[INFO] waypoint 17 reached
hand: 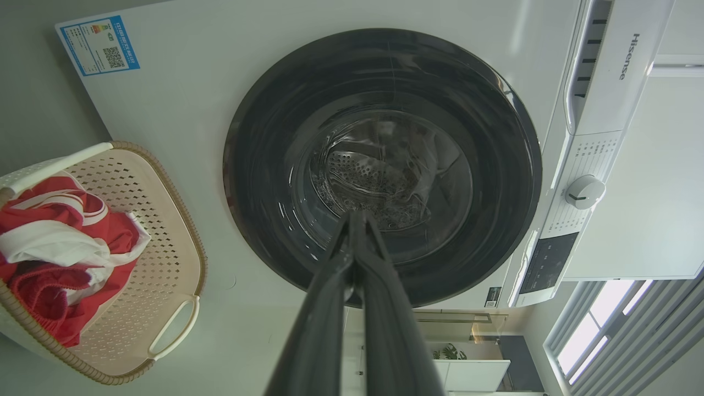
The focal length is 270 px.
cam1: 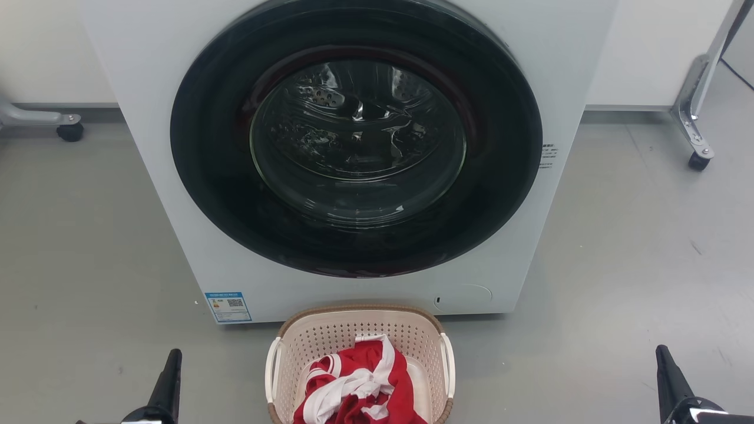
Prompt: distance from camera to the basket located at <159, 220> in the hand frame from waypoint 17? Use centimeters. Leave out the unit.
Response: 44.4

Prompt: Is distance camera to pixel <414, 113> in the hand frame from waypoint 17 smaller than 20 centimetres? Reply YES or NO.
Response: NO

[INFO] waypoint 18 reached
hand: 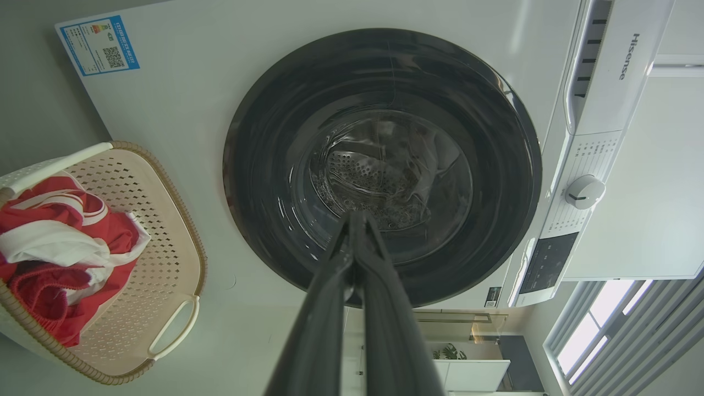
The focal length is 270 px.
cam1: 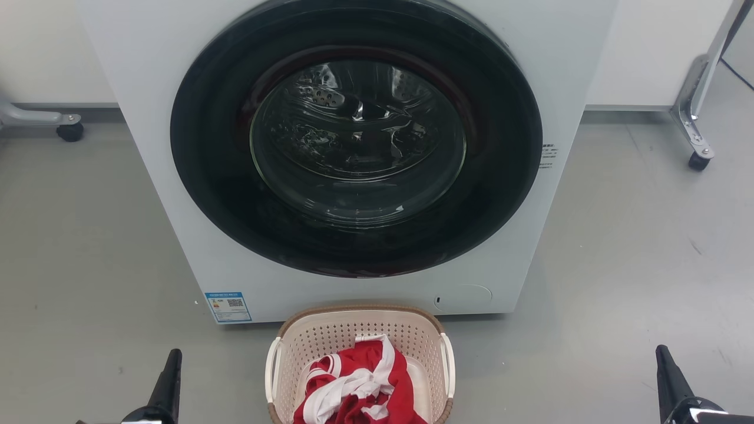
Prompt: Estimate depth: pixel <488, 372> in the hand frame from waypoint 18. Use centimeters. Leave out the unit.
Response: 249.6

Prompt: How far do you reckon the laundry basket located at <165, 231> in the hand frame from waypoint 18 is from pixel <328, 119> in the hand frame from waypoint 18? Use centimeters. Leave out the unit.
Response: 34.0

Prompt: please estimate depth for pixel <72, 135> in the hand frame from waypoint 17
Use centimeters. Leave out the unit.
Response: 39.8

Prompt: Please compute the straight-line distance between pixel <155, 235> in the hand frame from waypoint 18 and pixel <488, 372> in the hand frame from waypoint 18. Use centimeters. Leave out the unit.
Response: 301.6

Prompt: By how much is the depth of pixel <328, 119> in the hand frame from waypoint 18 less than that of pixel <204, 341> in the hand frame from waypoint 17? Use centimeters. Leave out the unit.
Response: 33.4

